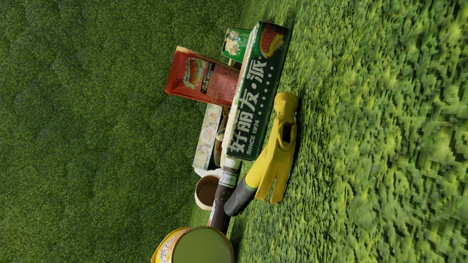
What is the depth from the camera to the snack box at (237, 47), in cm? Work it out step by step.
Opposite edges: (242, 29), (233, 60)
True span parallel to the image plane ≈ 9.7 cm
Span in the image = √((242 - 233)² + (60 - 29)²) = 32 px
Focal length ≈ 340 px
Depth = focal length × true span / span in the image = 340 × 9.7 / 32 = 103.1 cm
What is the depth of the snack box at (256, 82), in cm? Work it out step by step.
Opposite edges: (273, 23), (237, 159)
True span parallel to the image plane ≈ 26.2 cm
Span in the image = √((273 - 237)² + (159 - 23)²) = 141 px
Depth = focal length × true span / span in the image = 340 × 26.2 / 141 = 63.2 cm
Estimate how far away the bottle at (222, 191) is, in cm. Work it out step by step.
Opposite edges: (234, 159), (216, 229)
True span parallel to the image plane ≈ 16.4 cm
Span in the image = √((234 - 216)² + (229 - 159)²) = 72 px
Depth = focal length × true span / span in the image = 340 × 16.4 / 72 = 77.4 cm
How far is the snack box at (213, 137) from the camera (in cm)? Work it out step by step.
Opposite edges: (220, 105), (205, 170)
True span parallel to the image plane ≈ 17.8 cm
Span in the image = √((220 - 205)² + (170 - 105)²) = 67 px
Depth = focal length × true span / span in the image = 340 × 17.8 / 67 = 90.3 cm
